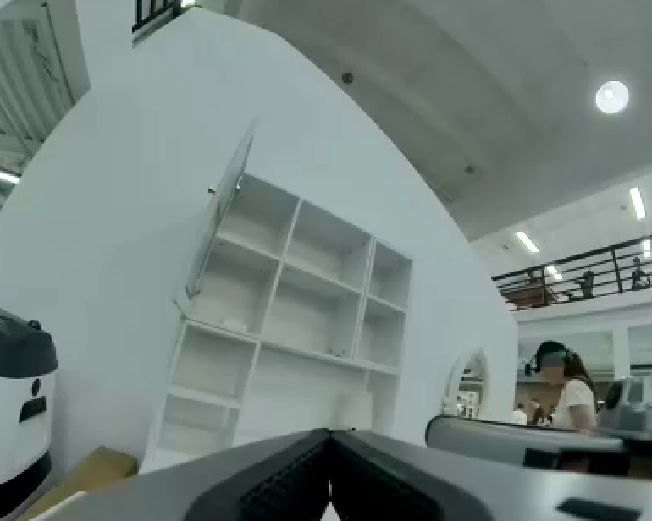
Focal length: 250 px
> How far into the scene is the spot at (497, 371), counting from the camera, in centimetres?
190.4 centimetres
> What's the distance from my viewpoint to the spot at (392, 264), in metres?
1.456 metres
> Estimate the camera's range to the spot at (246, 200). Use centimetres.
124.8 centimetres
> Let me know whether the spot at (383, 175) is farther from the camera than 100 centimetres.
yes
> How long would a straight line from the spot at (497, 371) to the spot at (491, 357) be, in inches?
6.1 inches
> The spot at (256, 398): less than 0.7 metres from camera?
no
